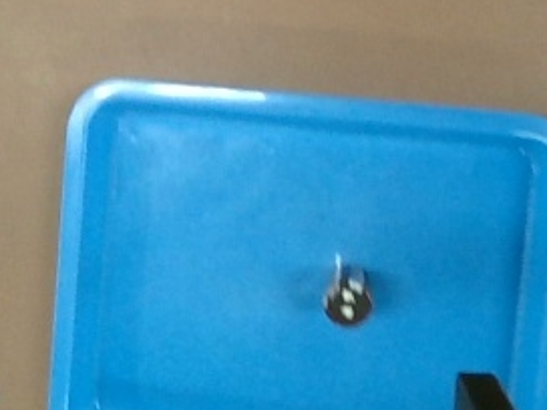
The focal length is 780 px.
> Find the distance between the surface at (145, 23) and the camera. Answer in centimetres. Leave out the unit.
52.8
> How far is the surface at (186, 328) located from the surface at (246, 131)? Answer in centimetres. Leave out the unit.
14.4
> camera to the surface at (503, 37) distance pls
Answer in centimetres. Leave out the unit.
50.4
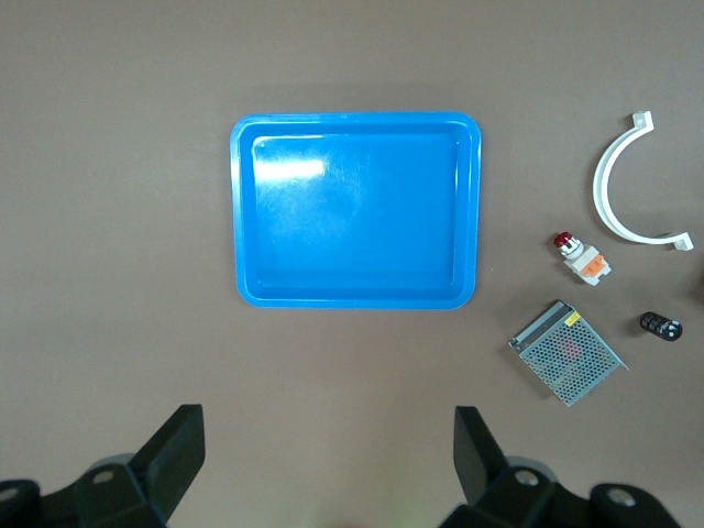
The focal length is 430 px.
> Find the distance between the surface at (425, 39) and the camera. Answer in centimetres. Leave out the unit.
56.4
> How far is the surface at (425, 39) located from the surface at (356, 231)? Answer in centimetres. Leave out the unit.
27.2
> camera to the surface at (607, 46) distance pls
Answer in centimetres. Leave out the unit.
55.7
